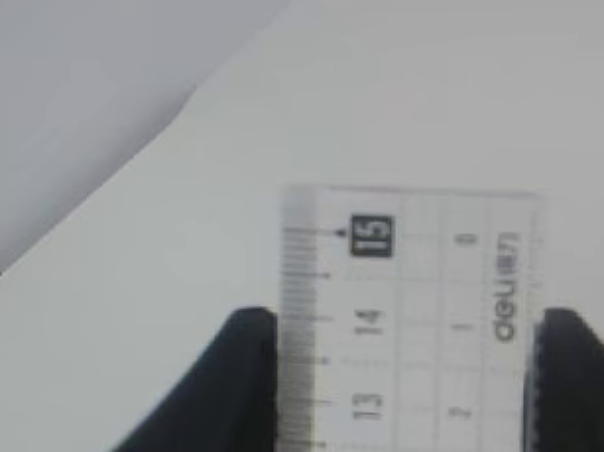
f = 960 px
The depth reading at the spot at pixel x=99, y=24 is 81.3 centimetres.
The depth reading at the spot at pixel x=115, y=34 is 82.2 centimetres.
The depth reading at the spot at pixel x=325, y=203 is 11.2 centimetres.
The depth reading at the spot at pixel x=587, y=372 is 10.0 centimetres.
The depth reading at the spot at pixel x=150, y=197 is 76.4 centimetres.
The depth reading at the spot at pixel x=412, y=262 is 11.2 centimetres.
